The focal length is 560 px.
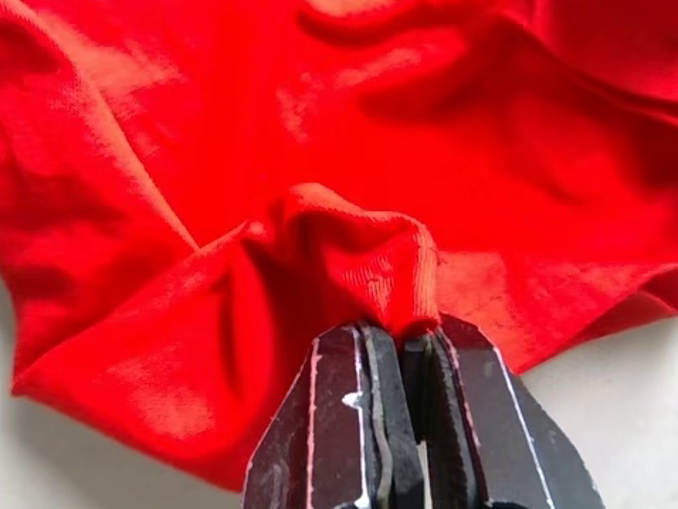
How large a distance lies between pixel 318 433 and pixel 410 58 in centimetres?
9.6

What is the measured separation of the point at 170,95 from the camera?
0.119 metres

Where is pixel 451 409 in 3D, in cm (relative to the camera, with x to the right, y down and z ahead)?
(1.4, 1.9, 6.8)

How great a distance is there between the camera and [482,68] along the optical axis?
0.139 m

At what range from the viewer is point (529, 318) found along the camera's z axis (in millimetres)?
130

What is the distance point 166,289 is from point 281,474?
51 millimetres

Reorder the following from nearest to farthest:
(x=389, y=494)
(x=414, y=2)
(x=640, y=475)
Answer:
(x=389, y=494) < (x=414, y=2) < (x=640, y=475)

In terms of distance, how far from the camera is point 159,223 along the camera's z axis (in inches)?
4.17

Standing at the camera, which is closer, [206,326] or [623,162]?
[206,326]

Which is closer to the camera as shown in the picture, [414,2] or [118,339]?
[118,339]

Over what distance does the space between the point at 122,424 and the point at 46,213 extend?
0.135 feet

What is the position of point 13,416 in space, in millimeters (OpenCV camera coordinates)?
(-64, 32, 108)

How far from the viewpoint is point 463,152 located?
13.9 centimetres

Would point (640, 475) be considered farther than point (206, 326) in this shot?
Yes

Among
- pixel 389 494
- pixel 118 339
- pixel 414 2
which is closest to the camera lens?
pixel 389 494

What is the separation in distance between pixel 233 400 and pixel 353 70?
7.7 cm

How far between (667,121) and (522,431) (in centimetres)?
11.0

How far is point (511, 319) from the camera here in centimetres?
12.9

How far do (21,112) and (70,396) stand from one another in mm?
51

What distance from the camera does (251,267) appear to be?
0.105m

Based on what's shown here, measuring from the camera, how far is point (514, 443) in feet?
0.208

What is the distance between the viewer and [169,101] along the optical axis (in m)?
0.119

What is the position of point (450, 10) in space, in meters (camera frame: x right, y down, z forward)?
(0.027, -0.058, 0.134)
